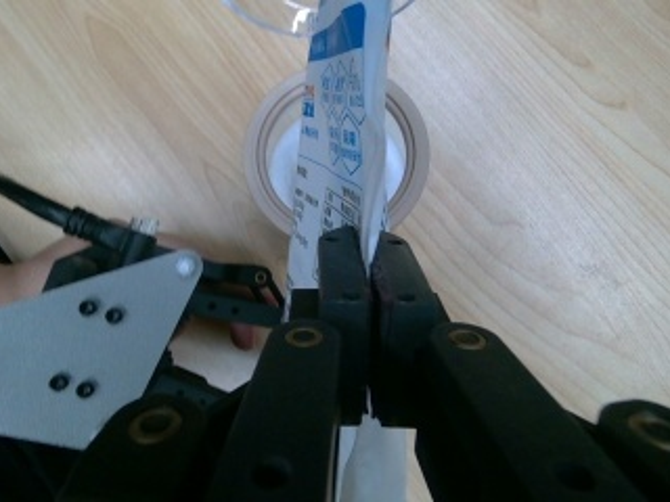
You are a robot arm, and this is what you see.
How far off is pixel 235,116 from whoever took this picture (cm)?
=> approx. 29 cm
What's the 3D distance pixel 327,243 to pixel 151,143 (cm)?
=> approx. 22 cm
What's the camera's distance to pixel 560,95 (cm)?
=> approx. 28 cm
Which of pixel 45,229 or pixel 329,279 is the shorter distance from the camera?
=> pixel 329,279
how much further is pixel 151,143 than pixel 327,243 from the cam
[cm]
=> approx. 18 cm
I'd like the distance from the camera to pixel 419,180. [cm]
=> approx. 19 cm
